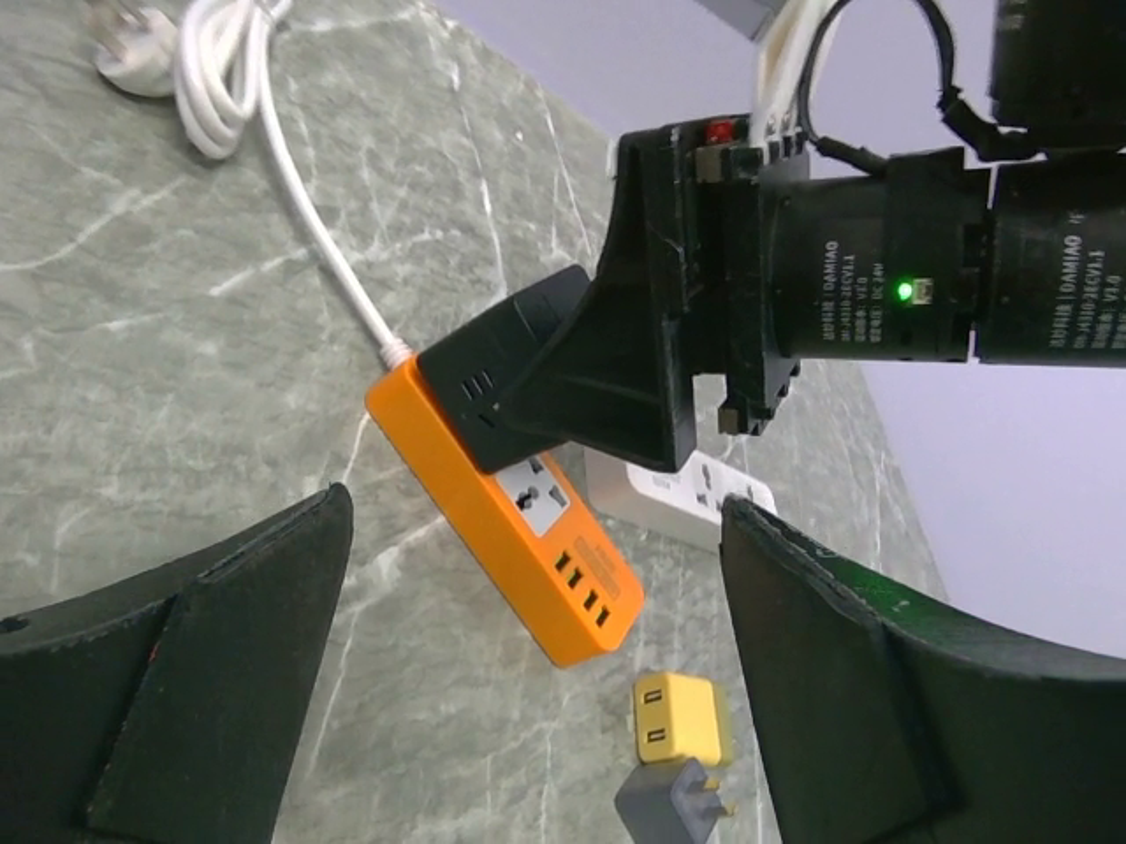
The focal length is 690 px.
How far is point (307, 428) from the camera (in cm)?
28.1
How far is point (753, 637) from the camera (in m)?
0.125
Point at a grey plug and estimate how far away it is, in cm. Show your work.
Pixel: (678, 811)
Edges: (614, 801), (720, 801)
Apparent size = 720 - 614 = 106 px
True size: about 4.7 cm
Depth = focal length * true size / apparent size = 690 * 4.7 / 106 = 30.6 cm
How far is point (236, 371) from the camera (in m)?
0.269
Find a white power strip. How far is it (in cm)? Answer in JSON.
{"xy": [704, 498], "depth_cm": 41.8}
